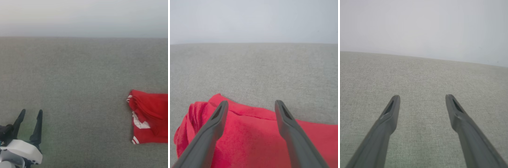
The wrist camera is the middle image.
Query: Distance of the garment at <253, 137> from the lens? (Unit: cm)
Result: That's 16.3 centimetres.
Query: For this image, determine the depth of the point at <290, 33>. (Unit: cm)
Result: It's about 46.0 centimetres away.
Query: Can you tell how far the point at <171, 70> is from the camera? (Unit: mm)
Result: 338 millimetres or so.
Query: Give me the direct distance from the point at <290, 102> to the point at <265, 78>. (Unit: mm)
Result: They're about 74 millimetres apart.
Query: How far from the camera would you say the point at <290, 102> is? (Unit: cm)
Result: Estimated at 20.5 centimetres.
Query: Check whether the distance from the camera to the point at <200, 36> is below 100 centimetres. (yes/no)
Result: Yes
